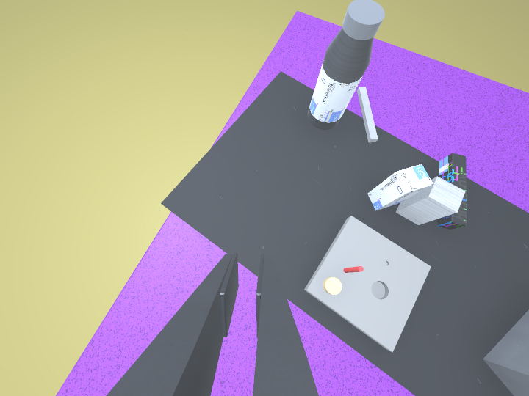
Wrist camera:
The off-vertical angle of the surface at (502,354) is 0°.
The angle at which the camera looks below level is 71°.
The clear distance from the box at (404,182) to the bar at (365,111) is 6 cm.
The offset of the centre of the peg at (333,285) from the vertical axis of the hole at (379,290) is 5 cm.
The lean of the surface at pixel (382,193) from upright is 0°.
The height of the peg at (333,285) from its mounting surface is 1 cm.
